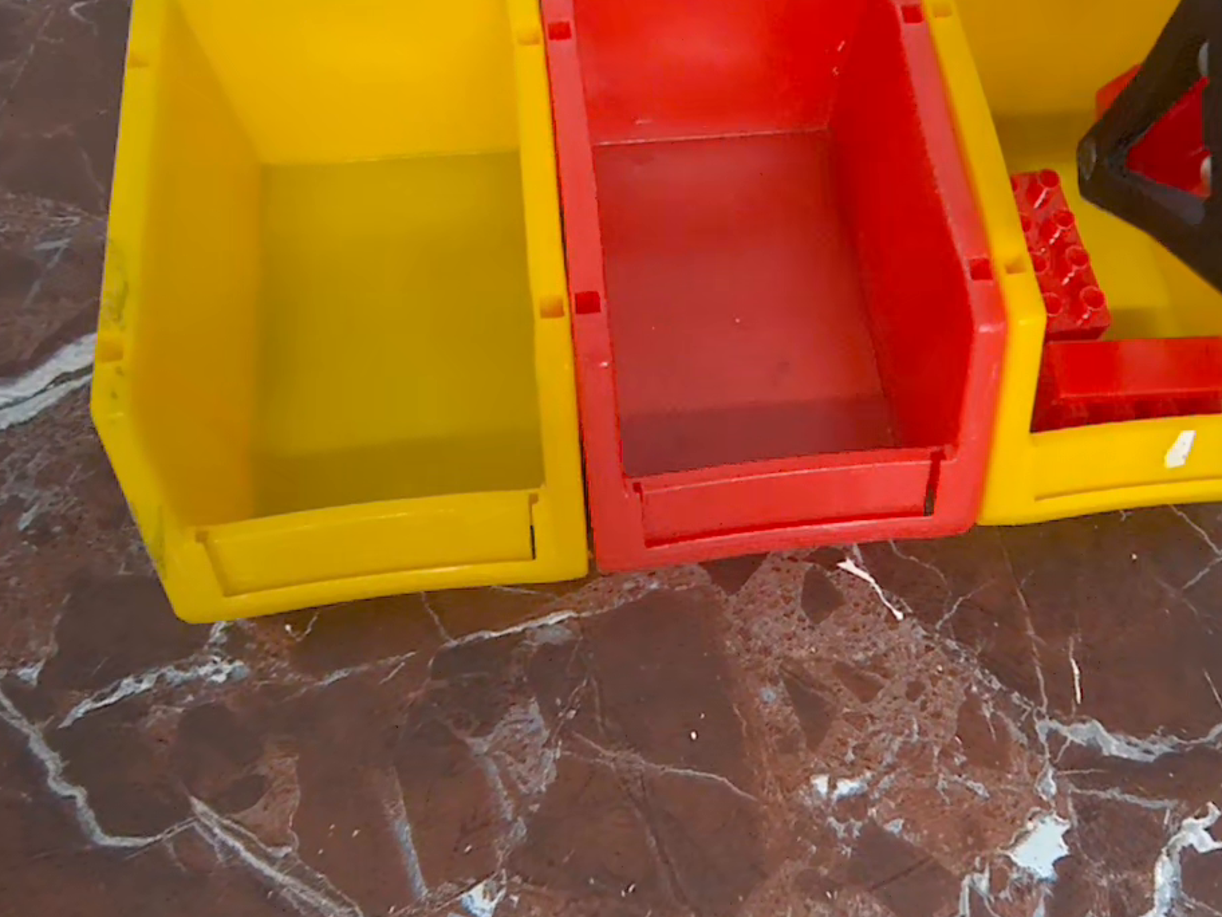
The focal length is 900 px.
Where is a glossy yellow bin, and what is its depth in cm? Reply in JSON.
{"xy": [331, 335], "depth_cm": 32.1}
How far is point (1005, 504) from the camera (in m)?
0.28
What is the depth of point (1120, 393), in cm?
29.6
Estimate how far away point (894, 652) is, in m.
0.30
